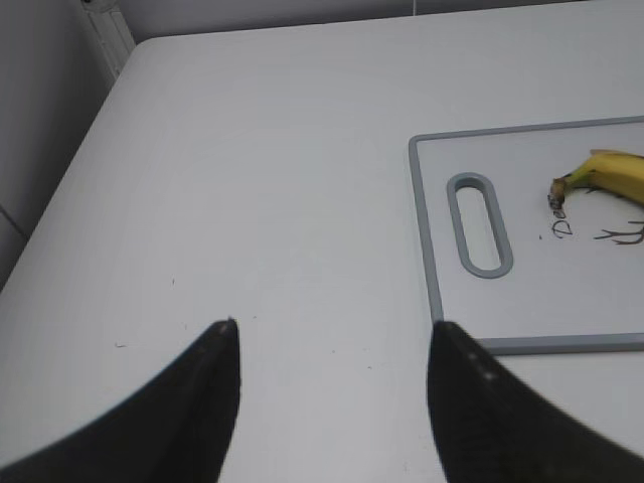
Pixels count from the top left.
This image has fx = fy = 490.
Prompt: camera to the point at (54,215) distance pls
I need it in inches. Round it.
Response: Depth: 19 inches.

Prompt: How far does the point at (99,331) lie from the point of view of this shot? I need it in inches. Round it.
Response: 16 inches.

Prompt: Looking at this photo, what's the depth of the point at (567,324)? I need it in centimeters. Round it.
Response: Looks like 35 centimeters.

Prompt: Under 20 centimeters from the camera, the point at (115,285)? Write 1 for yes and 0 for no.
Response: 0

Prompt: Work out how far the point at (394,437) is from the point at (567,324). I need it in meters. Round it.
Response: Around 0.15 meters, point to point.

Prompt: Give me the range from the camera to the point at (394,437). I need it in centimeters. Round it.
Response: It's roughly 32 centimeters from the lens.

